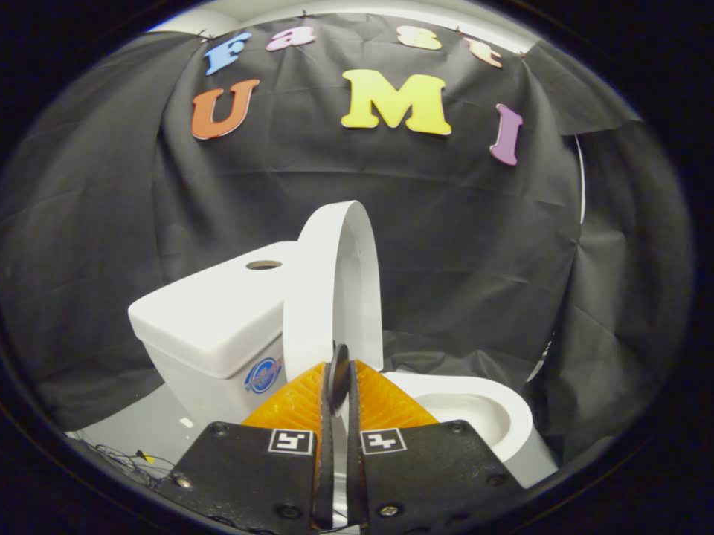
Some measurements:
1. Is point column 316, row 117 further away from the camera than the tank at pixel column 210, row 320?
yes
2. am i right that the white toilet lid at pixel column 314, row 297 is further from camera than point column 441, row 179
no
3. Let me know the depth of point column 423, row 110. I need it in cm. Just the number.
67.4
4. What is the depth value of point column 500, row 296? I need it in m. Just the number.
0.957
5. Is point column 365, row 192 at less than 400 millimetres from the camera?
no
